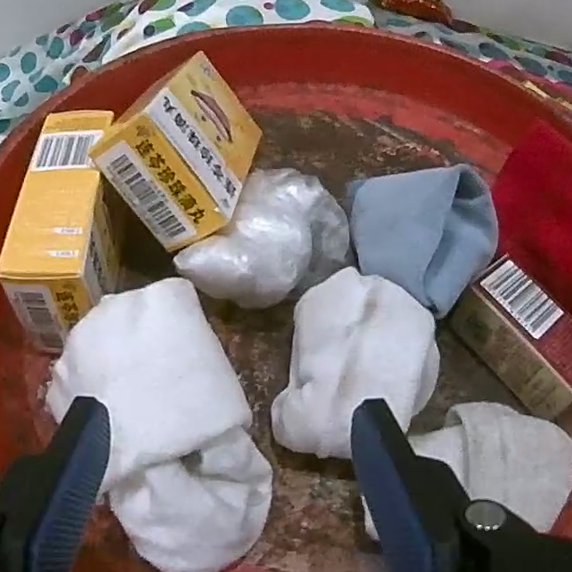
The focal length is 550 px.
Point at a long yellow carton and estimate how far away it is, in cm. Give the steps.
Pixel: (181, 151)
Endpoints: (140, 98), (233, 211)
Size in pixels = √((233 - 140)² + (211 - 98)²) = 146 px
Real size ≈ 5.2 cm
Depth = focal length · real size / size in pixels = 550 · 5.2 / 146 = 19.6 cm
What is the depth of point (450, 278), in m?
0.175
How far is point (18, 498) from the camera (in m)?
0.079
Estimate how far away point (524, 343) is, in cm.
17.5
